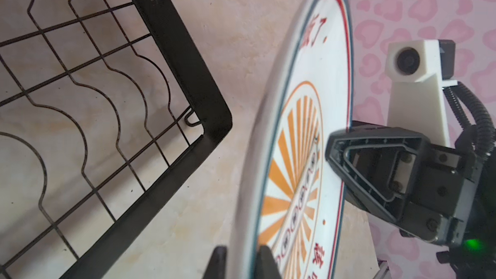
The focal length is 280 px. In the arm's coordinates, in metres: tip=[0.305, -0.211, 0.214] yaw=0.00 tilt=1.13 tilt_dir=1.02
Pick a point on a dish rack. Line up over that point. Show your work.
Dish rack: at (41, 111)
Going straight down, the gripper lands at: (56, 246)
Gap right in the image ≈ -0.035 m
Gap up in the image ≈ 0.095 m
Image right, in the arm's axes = (cos(yaw), sin(yaw)) = (cos(0.00), sin(0.00)) = (1.000, 0.000)
Image up, in the arm's axes = (-sin(yaw), cos(yaw)) = (0.000, 1.000)
Move = gap right * image right + gap up * image up = -0.035 * (1.000, 0.000) + 0.095 * (0.000, 1.000) = (-0.035, 0.095) m
New position = tip + move = (0.305, -0.211) + (-0.035, 0.095) = (0.270, -0.116) m
Length of the move = sqrt((-0.035)^2 + 0.095^2) = 0.101 m
Already lined up (within 0.02 m)? 0.101 >= 0.02, so no
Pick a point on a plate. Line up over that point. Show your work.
Plate: at (289, 203)
Going straight down, the gripper lands at: (56, 246)
Gap right in the image ≈ 0.038 m
Gap up in the image ≈ 0.020 m
Image right, in the arm's axes = (cos(yaw), sin(yaw)) = (cos(0.00), sin(0.00)) = (1.000, 0.000)
Image up, in the arm's axes = (-sin(yaw), cos(yaw)) = (0.000, 1.000)
Move = gap right * image right + gap up * image up = 0.038 * (1.000, 0.000) + 0.020 * (0.000, 1.000) = (0.038, 0.020) m
New position = tip + move = (0.305, -0.211) + (0.038, 0.020) = (0.343, -0.191) m
Length of the move = sqrt(0.038^2 + 0.020^2) = 0.043 m
Already lined up (within 0.02 m)? 0.043 >= 0.02, so no
